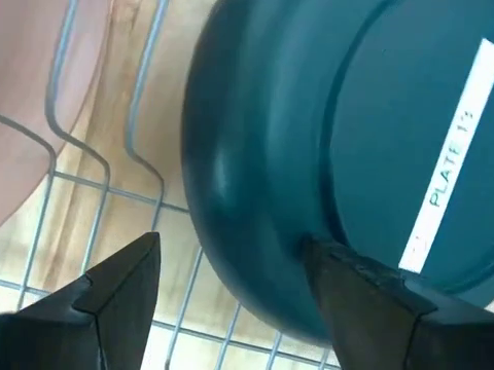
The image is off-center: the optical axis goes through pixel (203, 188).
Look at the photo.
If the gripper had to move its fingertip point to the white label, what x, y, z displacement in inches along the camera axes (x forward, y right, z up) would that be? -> 0.5, 3.8, 2.7
